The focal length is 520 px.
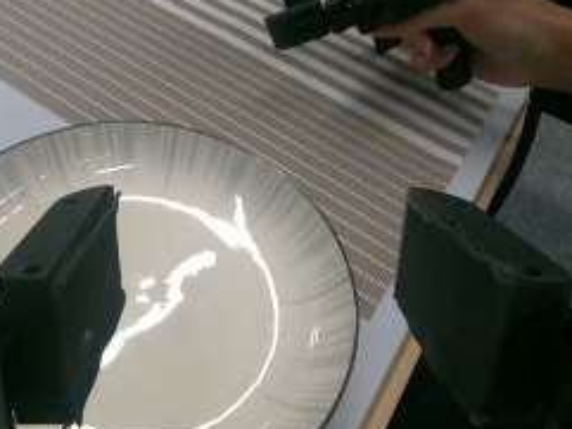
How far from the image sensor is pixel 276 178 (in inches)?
10.36

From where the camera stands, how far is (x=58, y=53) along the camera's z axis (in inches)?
13.82

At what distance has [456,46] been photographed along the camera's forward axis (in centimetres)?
37.4

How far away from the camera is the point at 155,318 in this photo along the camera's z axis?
0.760 ft

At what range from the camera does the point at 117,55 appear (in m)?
0.36

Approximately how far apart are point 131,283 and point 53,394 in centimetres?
17.0

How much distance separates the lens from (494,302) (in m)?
0.08

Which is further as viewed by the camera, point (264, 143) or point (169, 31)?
point (169, 31)

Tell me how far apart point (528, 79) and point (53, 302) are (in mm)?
372

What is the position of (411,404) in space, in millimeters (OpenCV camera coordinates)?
(60, 92, 254)

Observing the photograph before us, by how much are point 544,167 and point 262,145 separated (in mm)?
1468

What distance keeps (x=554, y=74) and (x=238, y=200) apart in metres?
0.23

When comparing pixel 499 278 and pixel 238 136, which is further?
pixel 238 136

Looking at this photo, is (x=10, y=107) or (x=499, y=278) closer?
(x=499, y=278)

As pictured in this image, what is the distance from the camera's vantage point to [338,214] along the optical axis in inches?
12.40

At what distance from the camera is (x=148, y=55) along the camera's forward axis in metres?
0.37

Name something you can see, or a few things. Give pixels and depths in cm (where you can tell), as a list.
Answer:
- round grey ribbed ceramic plate (200, 212): 26.9 cm
- glossy glazed ceramic plate (131, 314)

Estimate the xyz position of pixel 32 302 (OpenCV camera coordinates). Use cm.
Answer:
(-3.7, 1.3, 7.0)
